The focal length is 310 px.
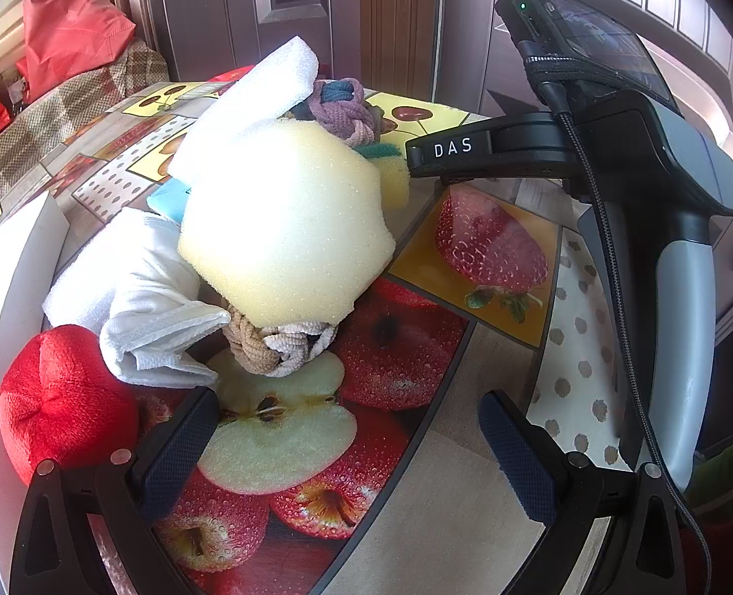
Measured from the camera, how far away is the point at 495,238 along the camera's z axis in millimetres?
167

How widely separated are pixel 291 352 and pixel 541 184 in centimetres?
21.6

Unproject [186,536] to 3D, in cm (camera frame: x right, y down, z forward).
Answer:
(-6.5, 8.9, 7.6)

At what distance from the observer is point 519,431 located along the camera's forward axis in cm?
8.0

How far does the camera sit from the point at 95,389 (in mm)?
69

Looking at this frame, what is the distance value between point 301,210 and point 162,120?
37.6 cm

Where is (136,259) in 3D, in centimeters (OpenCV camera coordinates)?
(-9.6, -1.7, 10.6)

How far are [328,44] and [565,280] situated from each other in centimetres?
64.8

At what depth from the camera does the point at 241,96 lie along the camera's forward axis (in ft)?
0.380

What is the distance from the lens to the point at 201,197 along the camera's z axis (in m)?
0.081

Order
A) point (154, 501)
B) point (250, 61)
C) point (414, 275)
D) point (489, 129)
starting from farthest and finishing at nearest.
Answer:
point (250, 61) > point (414, 275) > point (489, 129) > point (154, 501)

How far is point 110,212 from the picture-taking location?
0.187 meters

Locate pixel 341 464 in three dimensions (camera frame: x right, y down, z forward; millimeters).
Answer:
(-8, 59, 100)

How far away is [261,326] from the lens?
0.098m

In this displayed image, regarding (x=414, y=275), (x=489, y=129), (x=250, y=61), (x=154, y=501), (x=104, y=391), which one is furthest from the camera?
(x=250, y=61)

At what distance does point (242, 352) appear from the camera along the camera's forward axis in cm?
10.8

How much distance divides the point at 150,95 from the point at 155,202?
0.456 meters

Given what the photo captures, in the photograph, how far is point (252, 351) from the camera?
0.103 metres

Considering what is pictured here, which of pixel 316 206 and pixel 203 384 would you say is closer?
pixel 316 206

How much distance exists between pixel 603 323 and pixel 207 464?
199 millimetres

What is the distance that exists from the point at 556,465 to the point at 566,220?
17.9cm

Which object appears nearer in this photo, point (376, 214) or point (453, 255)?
point (376, 214)

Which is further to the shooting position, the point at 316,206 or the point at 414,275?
the point at 414,275
